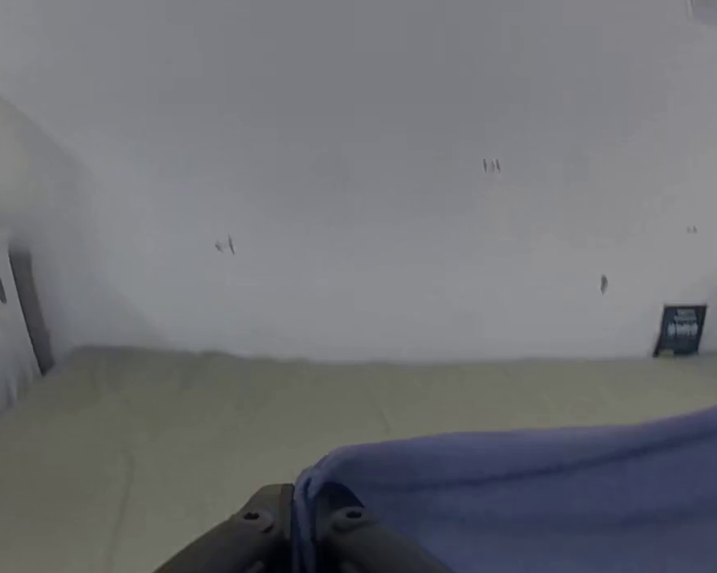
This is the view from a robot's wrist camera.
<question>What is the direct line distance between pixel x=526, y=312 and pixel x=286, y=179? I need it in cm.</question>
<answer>65.0 centimetres</answer>
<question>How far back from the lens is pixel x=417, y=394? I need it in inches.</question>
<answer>40.0 inches</answer>
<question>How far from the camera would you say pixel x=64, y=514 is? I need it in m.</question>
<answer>0.587 metres</answer>
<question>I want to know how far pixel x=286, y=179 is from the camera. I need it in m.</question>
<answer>1.002 metres</answer>
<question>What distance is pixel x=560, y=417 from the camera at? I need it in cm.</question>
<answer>92.2 centimetres</answer>
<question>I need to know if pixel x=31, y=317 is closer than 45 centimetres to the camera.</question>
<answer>no</answer>
